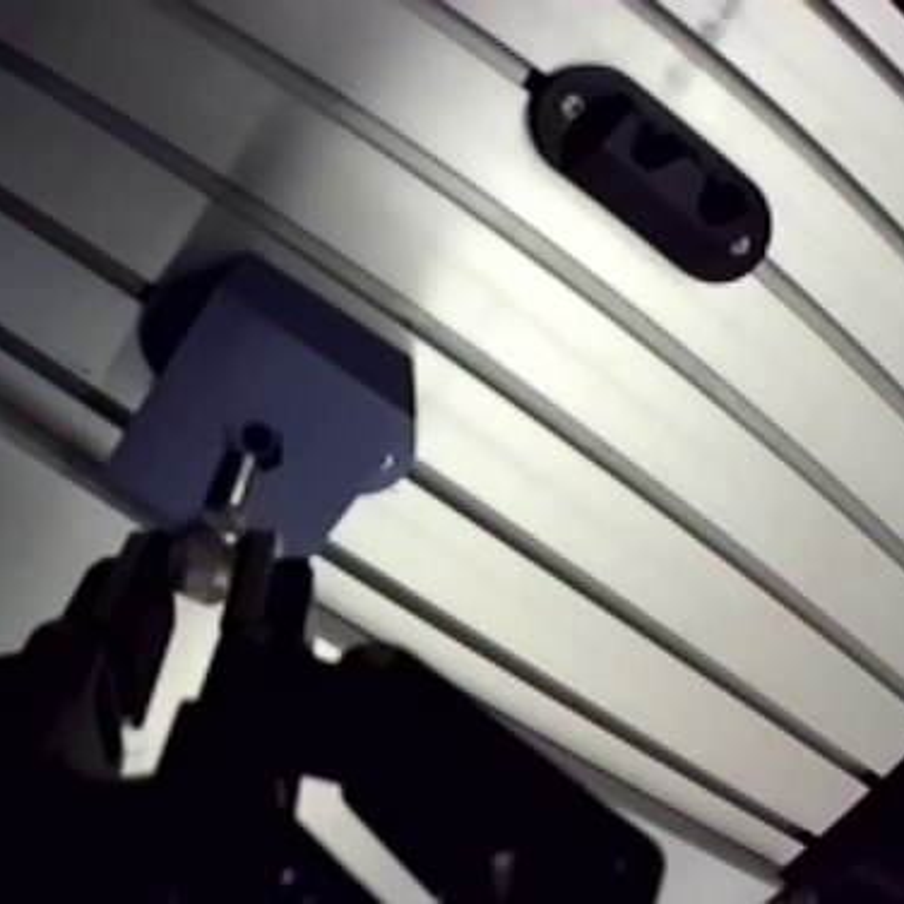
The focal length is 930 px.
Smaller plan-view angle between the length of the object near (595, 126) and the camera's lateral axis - 37°
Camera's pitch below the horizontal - 69°
